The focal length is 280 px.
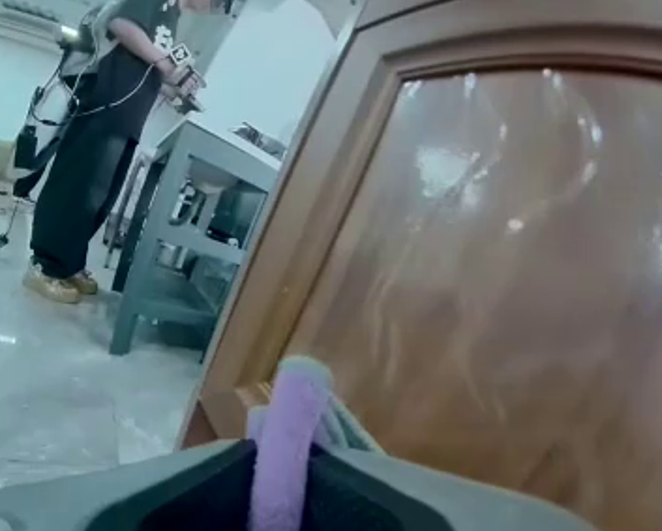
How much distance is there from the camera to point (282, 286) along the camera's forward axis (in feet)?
0.488

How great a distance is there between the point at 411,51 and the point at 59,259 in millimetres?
1321

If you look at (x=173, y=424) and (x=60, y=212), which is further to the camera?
(x=60, y=212)

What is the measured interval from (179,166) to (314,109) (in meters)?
0.744

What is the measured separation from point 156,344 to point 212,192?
68.6 cm

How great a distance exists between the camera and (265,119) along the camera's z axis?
3.220 meters

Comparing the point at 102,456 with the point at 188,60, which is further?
the point at 188,60

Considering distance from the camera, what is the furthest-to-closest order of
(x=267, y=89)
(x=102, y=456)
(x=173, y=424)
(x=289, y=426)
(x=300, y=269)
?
(x=267, y=89) → (x=173, y=424) → (x=102, y=456) → (x=300, y=269) → (x=289, y=426)

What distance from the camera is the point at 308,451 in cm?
7.2

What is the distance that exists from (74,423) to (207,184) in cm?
98.2

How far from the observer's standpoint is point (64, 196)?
0.782 metres

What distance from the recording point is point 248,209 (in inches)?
89.90

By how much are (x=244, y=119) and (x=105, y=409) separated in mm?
3174

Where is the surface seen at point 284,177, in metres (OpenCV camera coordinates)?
(-0.028, -0.055, 0.171)

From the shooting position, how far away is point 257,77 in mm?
2849

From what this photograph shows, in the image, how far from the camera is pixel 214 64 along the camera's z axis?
228.6 centimetres

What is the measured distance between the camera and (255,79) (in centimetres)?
283.7

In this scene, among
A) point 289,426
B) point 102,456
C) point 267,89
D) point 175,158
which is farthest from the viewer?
point 267,89

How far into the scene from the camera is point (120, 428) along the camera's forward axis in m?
0.478

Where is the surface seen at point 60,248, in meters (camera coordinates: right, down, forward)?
(-1.051, -0.101, 0.820)

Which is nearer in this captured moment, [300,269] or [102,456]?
[300,269]

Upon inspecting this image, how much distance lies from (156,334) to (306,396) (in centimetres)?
119.1

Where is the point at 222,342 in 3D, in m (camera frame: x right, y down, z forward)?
(-0.072, 0.051, 0.174)
